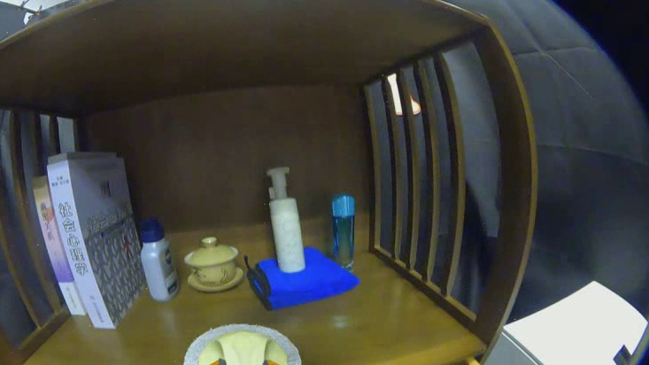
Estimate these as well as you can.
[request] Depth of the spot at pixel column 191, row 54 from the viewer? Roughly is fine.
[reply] 284mm.
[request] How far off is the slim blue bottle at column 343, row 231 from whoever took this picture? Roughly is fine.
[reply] 445mm.
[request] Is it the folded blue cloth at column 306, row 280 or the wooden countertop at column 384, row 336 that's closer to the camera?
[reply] The wooden countertop.
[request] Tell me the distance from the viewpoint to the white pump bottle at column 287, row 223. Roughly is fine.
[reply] 426mm.
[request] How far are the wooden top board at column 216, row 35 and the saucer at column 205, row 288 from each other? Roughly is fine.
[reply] 374mm.
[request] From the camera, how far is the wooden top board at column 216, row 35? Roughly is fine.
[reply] 250mm.
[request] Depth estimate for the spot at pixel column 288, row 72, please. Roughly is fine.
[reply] 418mm.
